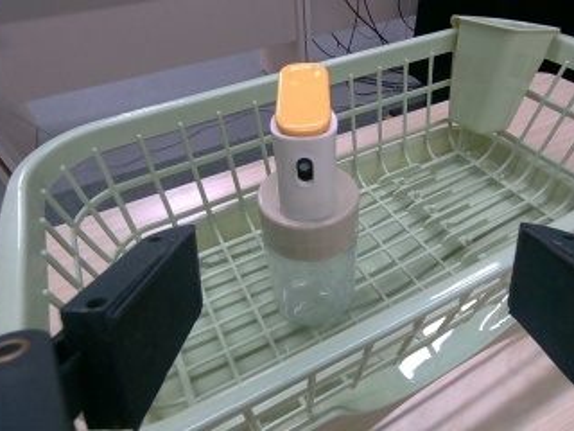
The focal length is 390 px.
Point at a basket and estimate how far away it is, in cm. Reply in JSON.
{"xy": [564, 171], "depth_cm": 35.2}
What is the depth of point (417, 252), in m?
0.332
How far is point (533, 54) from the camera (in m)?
0.338
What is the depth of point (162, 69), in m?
1.477
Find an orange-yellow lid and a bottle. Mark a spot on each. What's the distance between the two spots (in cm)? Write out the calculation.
Orange-yellow lid: at (302, 115), depth ~ 17.8 cm
Bottle: at (307, 193), depth ~ 19.6 cm
Difference in the image plane ~ 3.4 cm
Depth difference = 19.6 - 17.8 = 1.8 cm
Total distance = sqrt(difference in the image plane**2 + depth difference**2) = sqrt(3.4**2 + 1.8**2) = 3.8 cm
